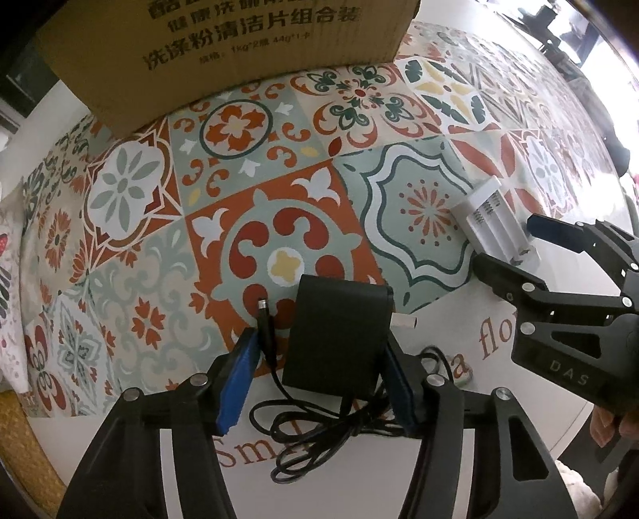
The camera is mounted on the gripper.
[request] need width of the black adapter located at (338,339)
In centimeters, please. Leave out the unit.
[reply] 4.1
